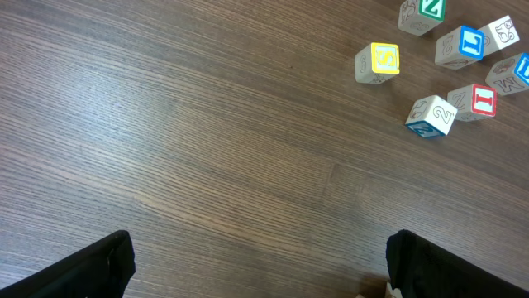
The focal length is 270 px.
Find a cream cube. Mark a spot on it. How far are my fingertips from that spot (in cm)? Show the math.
Where the fingertips would meet: at (262, 244), depth ≈ 9.5 cm
Cream cube: at (432, 114), depth ≈ 26.0 cm
Forward = object depth − fingertip depth = 26.0 − 9.5 = 16.5 cm
Right of the fingertips ≈ 16.4 cm
Down from the fingertips ≈ -6.8 cm
Total distance = √(forward² + right² + down²) = √(16.5² + 16.4² + (-6.8)²) = 24.2 cm
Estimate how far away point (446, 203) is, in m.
0.289
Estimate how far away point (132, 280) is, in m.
0.224
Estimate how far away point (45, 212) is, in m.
0.216
